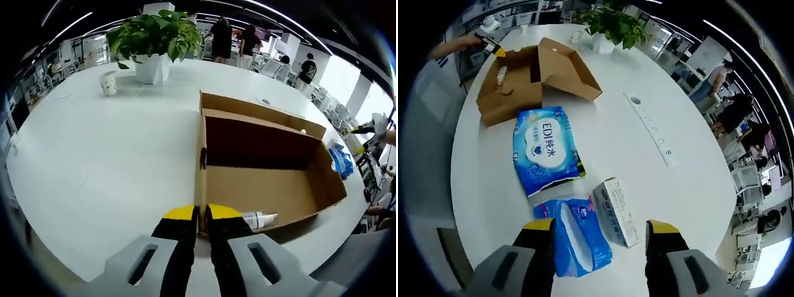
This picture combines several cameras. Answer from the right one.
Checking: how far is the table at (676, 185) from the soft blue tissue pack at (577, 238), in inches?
12
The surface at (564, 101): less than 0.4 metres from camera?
Yes.
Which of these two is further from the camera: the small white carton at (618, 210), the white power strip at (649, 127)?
white power strip
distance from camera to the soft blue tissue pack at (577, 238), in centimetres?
16
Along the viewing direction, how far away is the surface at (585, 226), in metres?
0.17
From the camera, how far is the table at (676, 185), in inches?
13
